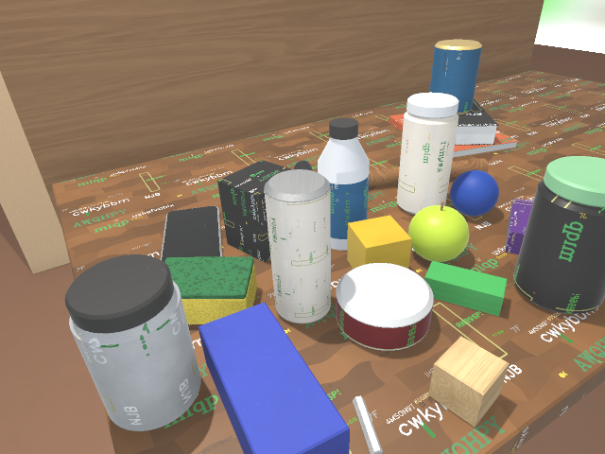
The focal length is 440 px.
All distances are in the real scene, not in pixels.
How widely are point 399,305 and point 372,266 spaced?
5.6 centimetres

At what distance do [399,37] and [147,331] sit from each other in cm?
85.9

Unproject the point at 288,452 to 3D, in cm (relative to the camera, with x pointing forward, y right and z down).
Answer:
(25.1, -0.8, 13.0)

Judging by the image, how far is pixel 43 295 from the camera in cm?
143.5

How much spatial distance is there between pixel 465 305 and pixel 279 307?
174 mm

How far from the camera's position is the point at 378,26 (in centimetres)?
88.6

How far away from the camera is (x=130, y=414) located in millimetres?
299

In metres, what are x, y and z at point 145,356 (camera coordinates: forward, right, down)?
(0.276, -0.100, 0.082)

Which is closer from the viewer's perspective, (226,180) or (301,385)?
(301,385)

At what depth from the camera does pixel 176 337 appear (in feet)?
0.959

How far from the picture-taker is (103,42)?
65.2cm

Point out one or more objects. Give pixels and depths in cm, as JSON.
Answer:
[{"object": "block", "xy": [466, 288], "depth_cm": 39.9}, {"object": "ball", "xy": [475, 193], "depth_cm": 51.4}, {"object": "bottle", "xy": [345, 178], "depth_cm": 45.0}]

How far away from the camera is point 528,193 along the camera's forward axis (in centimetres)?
59.3

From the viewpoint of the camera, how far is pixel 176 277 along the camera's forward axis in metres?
0.405

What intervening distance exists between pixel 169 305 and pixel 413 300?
20.0cm

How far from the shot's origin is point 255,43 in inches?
30.40

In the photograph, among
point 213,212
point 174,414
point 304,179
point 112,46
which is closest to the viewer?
point 174,414

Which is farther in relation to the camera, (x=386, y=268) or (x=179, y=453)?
(x=386, y=268)
